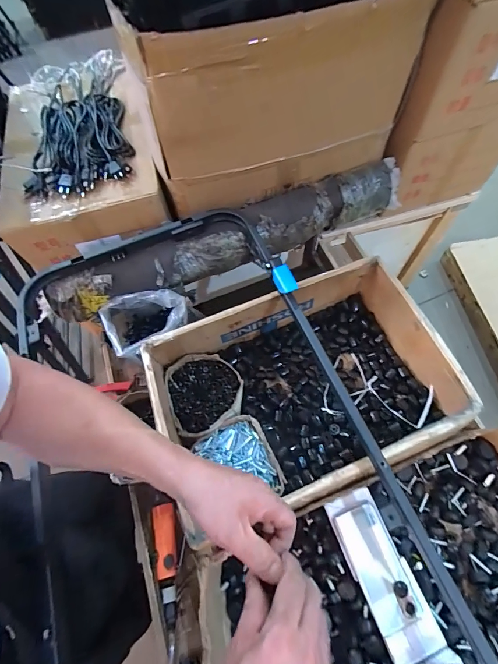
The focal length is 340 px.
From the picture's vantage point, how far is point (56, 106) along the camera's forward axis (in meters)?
0.826

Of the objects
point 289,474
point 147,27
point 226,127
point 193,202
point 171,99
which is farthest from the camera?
point 193,202

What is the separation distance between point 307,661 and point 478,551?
49.1 centimetres

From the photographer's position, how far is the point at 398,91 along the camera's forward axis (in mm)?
625

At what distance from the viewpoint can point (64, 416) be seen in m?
0.400

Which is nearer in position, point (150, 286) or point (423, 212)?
point (150, 286)

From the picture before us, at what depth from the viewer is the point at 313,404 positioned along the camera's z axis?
0.739 meters

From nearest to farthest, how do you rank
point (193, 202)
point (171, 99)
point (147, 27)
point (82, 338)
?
point (147, 27) < point (171, 99) < point (193, 202) < point (82, 338)

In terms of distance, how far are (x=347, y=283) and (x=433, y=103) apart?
407 millimetres

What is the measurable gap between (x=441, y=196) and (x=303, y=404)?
732 millimetres

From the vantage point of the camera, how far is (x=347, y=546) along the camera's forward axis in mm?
597

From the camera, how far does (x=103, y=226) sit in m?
0.721

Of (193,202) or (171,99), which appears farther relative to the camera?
(193,202)

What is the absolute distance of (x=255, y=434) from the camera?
0.690 metres

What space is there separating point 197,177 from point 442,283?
1404mm

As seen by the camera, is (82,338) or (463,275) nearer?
(82,338)

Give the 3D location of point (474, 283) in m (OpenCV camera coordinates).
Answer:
(1.038, -0.235, 1.524)

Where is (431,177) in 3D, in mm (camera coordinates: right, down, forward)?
(490, -419, 856)

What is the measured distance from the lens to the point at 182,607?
0.684 m

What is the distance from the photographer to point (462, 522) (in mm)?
649

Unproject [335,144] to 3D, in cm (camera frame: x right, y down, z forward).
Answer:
(19.0, -41.5, 69.7)

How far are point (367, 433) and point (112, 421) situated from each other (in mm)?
368

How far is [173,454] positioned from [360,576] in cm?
40.0
